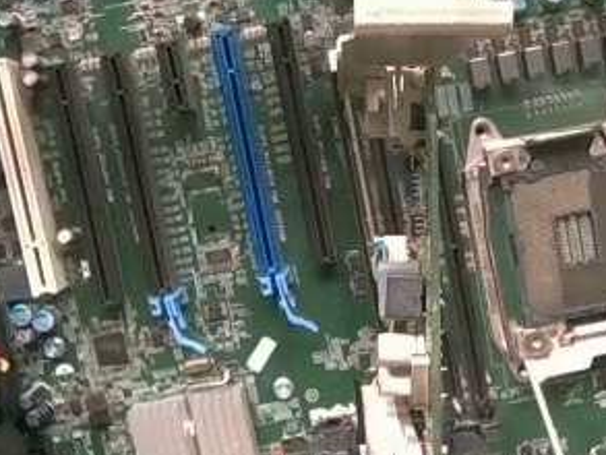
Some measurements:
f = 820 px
Operator: Camera-to-spot at pixel (137, 94) range, in cm? Round it. Return JSON.
Robot: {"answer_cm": 30}
Operator: What's the 3D distance the spot at pixel (224, 129) to the bare cpu socket located at (578, 236), in cm? Round it. Return JSON.
Robot: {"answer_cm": 14}
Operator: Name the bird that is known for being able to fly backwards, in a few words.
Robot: The hummingbird
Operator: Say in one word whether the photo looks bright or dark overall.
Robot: Bright
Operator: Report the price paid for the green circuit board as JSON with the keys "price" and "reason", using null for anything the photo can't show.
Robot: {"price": null, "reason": "The photo can't show what was paid for the board."}
Operator: What's the distance from my viewpoint to the bare cpu socket located at (578, 236), in cm? Round it. Return JSON.
Robot: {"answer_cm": 31}
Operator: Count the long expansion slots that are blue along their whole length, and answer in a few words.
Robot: One blue slot
